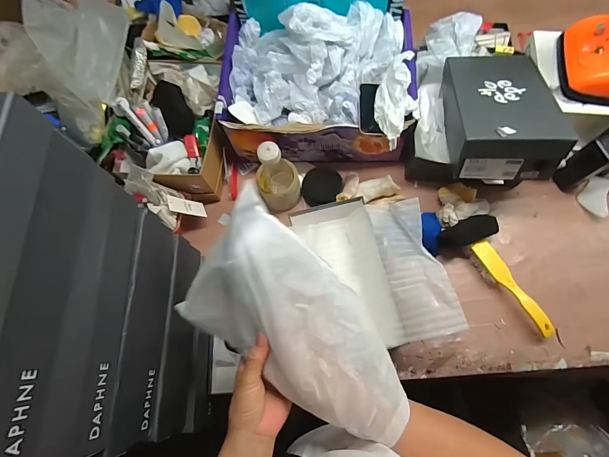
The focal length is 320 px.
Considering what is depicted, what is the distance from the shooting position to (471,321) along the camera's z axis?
0.62 metres

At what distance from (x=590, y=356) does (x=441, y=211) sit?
0.40m

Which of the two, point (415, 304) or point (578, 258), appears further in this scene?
point (578, 258)

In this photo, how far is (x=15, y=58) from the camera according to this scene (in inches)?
28.67

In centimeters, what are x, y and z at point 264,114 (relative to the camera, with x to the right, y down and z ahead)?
(-8.1, -24.0, 70.3)

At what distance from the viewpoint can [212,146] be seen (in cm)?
70.7

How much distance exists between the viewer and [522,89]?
59.5cm

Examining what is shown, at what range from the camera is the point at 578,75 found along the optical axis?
63.0 cm

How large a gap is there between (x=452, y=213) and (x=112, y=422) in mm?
662

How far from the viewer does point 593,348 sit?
1.850 feet

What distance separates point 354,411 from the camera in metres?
0.33

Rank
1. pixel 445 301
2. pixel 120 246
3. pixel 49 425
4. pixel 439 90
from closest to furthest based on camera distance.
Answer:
pixel 49 425
pixel 120 246
pixel 445 301
pixel 439 90

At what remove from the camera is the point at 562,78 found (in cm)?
64.2

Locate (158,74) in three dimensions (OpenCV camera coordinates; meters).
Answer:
(-0.339, -0.357, 0.807)

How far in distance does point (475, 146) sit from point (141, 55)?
0.73 meters

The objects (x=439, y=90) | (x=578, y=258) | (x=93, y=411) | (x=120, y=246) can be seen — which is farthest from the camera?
(x=439, y=90)

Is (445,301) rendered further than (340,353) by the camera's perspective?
Yes

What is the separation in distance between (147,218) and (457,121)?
558mm

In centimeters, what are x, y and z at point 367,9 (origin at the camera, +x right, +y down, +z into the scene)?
(13.2, -44.5, 67.4)

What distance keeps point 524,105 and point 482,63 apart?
7.36 inches

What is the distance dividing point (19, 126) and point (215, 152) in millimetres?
450

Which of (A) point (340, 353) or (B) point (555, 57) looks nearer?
(A) point (340, 353)

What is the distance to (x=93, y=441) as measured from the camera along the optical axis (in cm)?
33.1
